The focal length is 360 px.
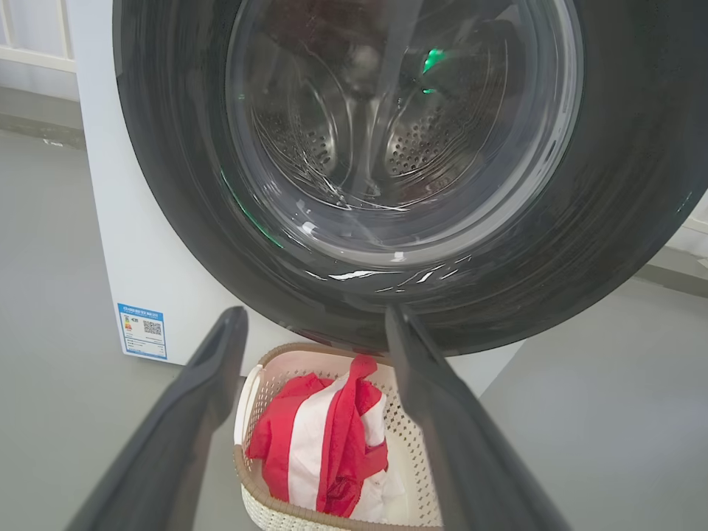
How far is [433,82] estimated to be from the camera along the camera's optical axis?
0.37m

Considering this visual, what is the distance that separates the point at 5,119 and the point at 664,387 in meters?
1.96

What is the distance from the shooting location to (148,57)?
30.5cm

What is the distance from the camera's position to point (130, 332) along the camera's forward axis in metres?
0.56

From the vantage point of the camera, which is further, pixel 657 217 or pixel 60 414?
pixel 60 414

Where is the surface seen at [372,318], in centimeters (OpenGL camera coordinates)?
(2.2, -6.6, -45.6)

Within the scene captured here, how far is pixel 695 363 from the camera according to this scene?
1.06m

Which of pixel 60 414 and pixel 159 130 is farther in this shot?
pixel 60 414

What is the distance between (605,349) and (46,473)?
120.4 centimetres

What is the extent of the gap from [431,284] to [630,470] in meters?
0.61

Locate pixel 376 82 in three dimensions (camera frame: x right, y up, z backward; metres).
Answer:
(0.023, 0.192, -0.378)

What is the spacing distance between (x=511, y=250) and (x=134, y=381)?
582 millimetres

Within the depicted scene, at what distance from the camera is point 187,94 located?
0.34 metres

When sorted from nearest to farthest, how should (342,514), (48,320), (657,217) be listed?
(657,217) → (342,514) → (48,320)

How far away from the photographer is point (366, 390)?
0.45 meters

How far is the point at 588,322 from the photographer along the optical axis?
3.571 ft

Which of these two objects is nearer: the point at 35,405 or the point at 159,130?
the point at 159,130

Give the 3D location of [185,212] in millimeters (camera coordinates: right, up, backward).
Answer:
(-195, 62, -398)

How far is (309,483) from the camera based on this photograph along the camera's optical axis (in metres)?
0.42

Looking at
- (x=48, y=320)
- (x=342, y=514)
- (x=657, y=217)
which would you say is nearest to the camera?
(x=657, y=217)

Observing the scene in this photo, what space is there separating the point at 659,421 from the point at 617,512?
1.057ft

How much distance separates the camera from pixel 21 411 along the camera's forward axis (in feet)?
1.52

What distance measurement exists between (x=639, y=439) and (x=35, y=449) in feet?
3.50
